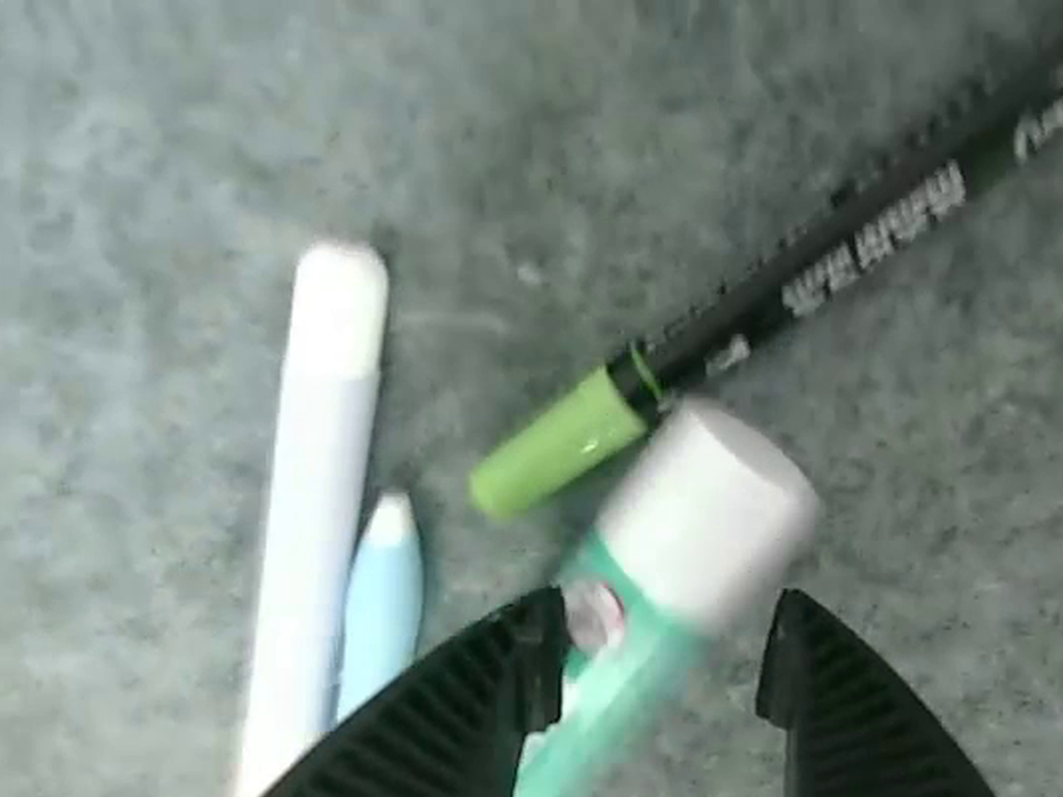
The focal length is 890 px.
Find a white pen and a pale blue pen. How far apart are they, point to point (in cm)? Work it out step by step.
White pen: at (316, 517), depth ≈ 11.6 cm
Pale blue pen: at (380, 599), depth ≈ 12.3 cm
Offset across the image ≈ 1.3 cm
Depth offset = 12.3 - 11.6 = 0.7 cm
Total distance = √(offset across the image² + depth offset²) = √(1.3² + 0.7²) = 1.5 cm
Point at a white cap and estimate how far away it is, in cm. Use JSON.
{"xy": [694, 521], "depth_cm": 10.3}
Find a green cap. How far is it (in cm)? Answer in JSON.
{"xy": [561, 444], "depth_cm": 10.9}
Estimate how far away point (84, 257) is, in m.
0.113
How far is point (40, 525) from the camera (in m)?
0.128
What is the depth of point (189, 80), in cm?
10.5
